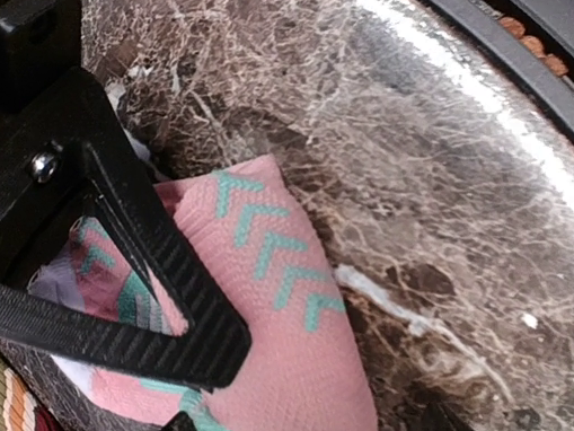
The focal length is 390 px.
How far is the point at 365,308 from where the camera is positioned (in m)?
0.107

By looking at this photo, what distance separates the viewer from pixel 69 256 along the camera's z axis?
5.14 inches

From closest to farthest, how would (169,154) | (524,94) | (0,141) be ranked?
(0,141) → (524,94) → (169,154)

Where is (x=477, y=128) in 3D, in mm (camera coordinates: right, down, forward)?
(50, -24, 93)

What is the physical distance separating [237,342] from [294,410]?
0.021 metres

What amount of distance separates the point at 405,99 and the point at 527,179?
0.130ft

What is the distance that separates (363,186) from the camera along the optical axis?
10.5 centimetres

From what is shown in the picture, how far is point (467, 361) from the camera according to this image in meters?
0.096

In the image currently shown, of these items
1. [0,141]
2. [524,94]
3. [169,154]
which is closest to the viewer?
[0,141]

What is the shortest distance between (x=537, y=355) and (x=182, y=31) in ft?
0.511

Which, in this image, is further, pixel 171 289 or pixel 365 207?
pixel 365 207

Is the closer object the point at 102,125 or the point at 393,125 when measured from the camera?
the point at 102,125

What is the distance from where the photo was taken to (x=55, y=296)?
0.418 ft

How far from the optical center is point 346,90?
10.5 cm

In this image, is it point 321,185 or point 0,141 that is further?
point 321,185

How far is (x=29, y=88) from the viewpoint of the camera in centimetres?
6.7

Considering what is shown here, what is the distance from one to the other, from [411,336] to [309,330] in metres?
0.034

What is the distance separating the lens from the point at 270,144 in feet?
0.376

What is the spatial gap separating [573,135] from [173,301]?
11.0 centimetres

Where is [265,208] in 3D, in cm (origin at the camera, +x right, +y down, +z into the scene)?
(-0.5, -0.2, 9.4)

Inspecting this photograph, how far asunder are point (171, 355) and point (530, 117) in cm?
10.7

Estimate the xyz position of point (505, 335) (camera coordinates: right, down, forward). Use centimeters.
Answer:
(6.1, 3.3, 9.2)

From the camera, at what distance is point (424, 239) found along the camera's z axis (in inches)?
3.93
